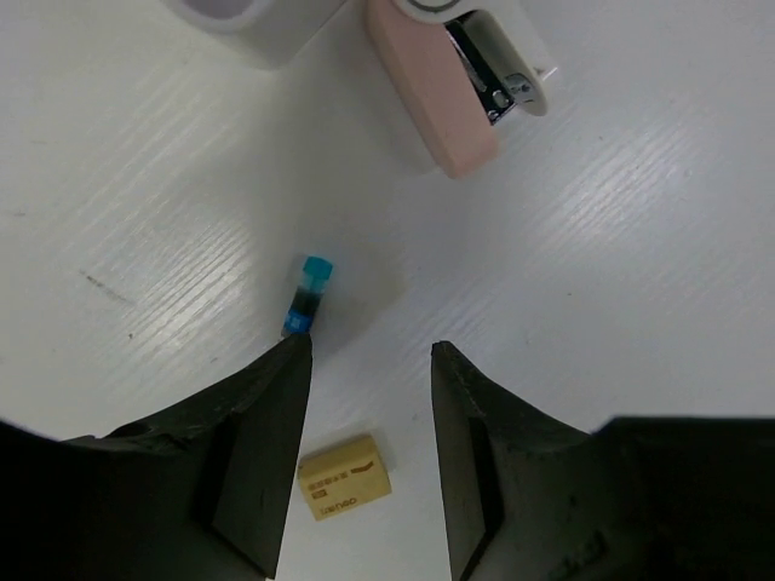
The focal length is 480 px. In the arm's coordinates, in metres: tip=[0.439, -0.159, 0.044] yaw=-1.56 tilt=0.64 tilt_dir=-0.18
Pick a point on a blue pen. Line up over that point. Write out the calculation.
Blue pen: at (306, 294)
Going straight down, the gripper lands at: (360, 319)
Gap right in the picture ≈ -0.019 m
Gap up in the picture ≈ 0.011 m
Picture right, in the arm's axes = (cos(yaw), sin(yaw)) = (cos(-1.56), sin(-1.56)) = (0.011, -1.000)
Picture up, in the arm's axes = (-sin(yaw), cos(yaw)) = (1.000, 0.011)
Move = gap right × picture right + gap up × picture up = -0.019 × (0.011, -1.000) + 0.011 × (1.000, 0.011) = (0.011, 0.019) m
New position = tip + move = (0.439, -0.159) + (0.011, 0.019) = (0.450, -0.140) m
Length of the move = √(0.011² + 0.019²) = 0.022 m
Lined up to begin with (within 0.02 m)? 0.022 ≥ 0.02, so no
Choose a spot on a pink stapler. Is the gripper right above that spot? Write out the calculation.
Pink stapler: at (438, 90)
Going straight down, the gripper lands at: (360, 319)
Gap right in the picture ≈ 0.021 m
Gap up in the picture ≈ 0.077 m
Picture right, in the arm's axes = (cos(yaw), sin(yaw)) = (cos(-1.56), sin(-1.56)) = (0.011, -1.000)
Picture up, in the arm's axes = (-sin(yaw), cos(yaw)) = (1.000, 0.011)
Move = gap right × picture right + gap up × picture up = 0.021 × (0.011, -1.000) + 0.077 × (1.000, 0.011) = (0.077, -0.020) m
New position = tip + move = (0.439, -0.159) + (0.077, -0.020) = (0.516, -0.179) m
Length of the move = √(0.077² + (-0.020)²) = 0.080 m
Lined up (within 0.02 m)? 0.080 ≥ 0.02, so no
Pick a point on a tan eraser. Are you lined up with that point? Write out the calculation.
Tan eraser: at (345, 475)
Going straight down, the gripper lands at: (360, 319)
Gap right in the picture ≈ -0.008 m
Gap up in the picture ≈ -0.060 m
Picture right, in the arm's axes = (cos(yaw), sin(yaw)) = (cos(-1.56), sin(-1.56)) = (0.011, -1.000)
Picture up, in the arm's axes = (-sin(yaw), cos(yaw)) = (1.000, 0.011)
Move = gap right × picture right + gap up × picture up = -0.008 × (0.011, -1.000) + (-0.060) × (1.000, 0.011) = (-0.060, 0.007) m
New position = tip + move = (0.439, -0.159) + (-0.060, 0.007) = (0.379, -0.152) m
Length of the move = √((-0.060)² + 0.007²) = 0.060 m
Lined up (within 0.02 m)? 0.060 ≥ 0.02, so no
